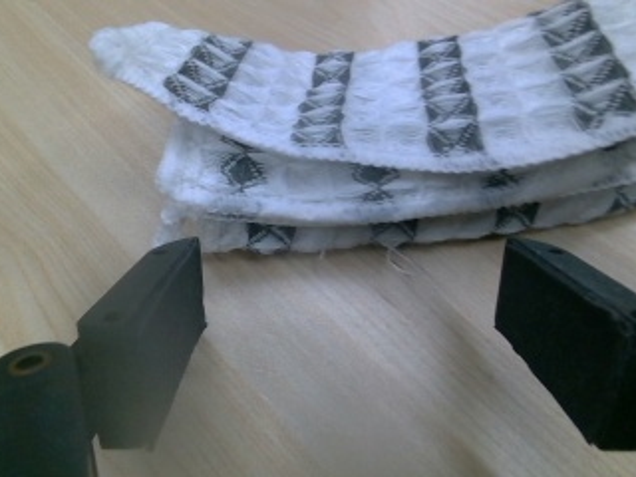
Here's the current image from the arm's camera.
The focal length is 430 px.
Q1. Depth comparison between the point at (x=134, y=442) and the cloth at (x=408, y=128): which is farther?
A1. The cloth at (x=408, y=128).

Q2. How much greater is the camera distance to the point at (x=2, y=257) than to the point at (x=609, y=358)?
A2. Roughly 62 millimeters.

Q3. What's farther from the viewpoint: the point at (x=116, y=438) or the point at (x=173, y=231)?
A3. The point at (x=173, y=231).

